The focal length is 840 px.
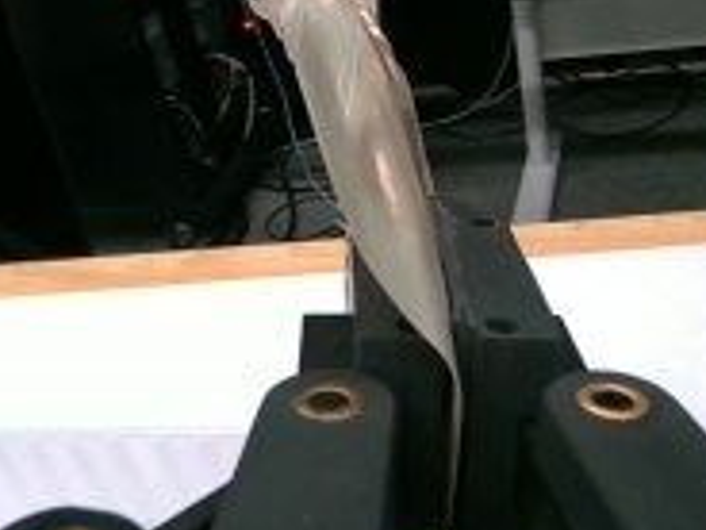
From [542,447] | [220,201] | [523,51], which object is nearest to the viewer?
[542,447]

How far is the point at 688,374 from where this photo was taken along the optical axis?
331 mm

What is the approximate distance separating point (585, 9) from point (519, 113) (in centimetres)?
47.0

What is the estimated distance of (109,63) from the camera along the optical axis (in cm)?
156.9

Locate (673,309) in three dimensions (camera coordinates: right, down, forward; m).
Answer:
(0.140, 0.019, 0.364)

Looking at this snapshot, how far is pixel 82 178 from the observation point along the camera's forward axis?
154.5 centimetres

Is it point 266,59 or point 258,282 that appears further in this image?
point 266,59

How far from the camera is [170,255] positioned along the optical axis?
1.732ft

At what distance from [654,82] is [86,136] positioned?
52.50 inches

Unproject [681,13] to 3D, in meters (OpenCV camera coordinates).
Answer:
(0.632, -0.485, 1.590)

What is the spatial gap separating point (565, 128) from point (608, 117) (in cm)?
10.2

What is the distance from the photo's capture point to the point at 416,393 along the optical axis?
0.082m

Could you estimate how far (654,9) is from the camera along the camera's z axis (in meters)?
1.590

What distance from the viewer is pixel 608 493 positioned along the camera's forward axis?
61mm

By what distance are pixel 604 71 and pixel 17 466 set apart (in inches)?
81.56

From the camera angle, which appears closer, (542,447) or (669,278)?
(542,447)

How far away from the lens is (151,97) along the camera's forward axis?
5.486 ft
